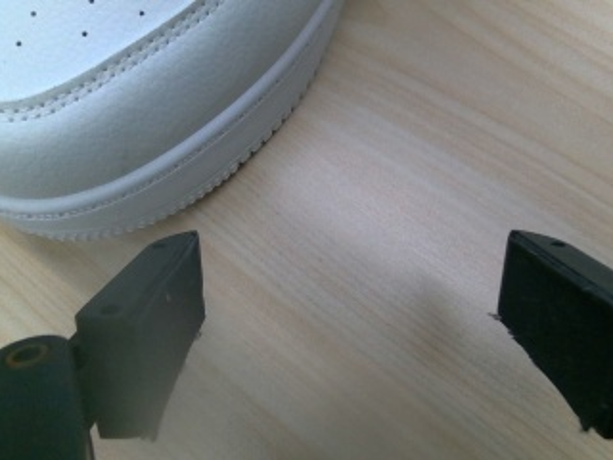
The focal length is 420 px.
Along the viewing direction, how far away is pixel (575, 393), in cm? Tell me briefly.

Pixel (575, 393) appears at a camera distance of 7.4 centimetres.

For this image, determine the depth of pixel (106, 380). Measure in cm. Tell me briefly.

Measured from the camera, pixel (106, 380) is 6.5 centimetres away.

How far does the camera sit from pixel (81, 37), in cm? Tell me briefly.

From the viewpoint of this photo, pixel (81, 37) is 9.3 centimetres away.

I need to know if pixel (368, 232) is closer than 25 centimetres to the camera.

yes

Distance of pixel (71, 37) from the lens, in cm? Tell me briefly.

Pixel (71, 37) sits 9.3 centimetres from the camera.

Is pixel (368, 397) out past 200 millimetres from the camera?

no

